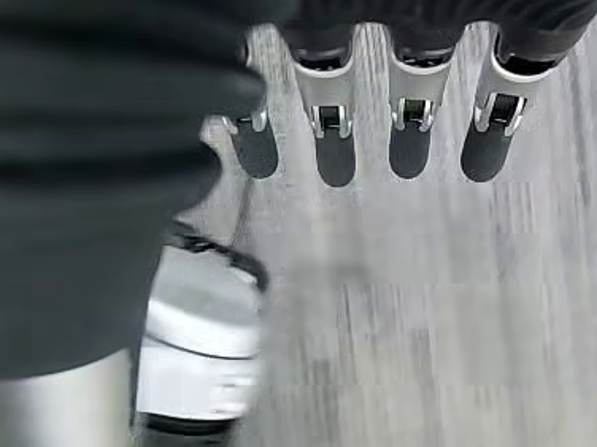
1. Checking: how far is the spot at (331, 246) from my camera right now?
approx. 24.5 in
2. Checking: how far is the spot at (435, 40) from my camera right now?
approx. 5.1 in
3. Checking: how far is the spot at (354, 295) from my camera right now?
approx. 24.3 in
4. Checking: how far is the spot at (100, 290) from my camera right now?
approx. 2.6 in
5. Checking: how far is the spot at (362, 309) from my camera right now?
approx. 24.2 in
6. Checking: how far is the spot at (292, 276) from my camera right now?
approx. 24.4 in
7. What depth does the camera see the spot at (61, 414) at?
approx. 2.9 in
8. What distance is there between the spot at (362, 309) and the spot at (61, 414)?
approx. 22.0 in
